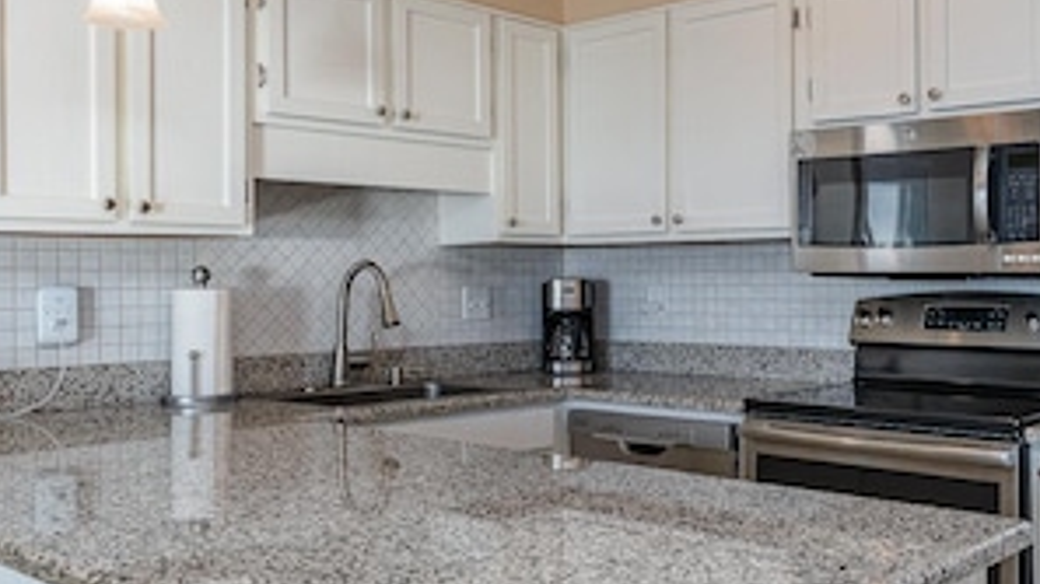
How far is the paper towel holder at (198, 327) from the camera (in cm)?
285.4
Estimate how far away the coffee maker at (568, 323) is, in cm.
387.1
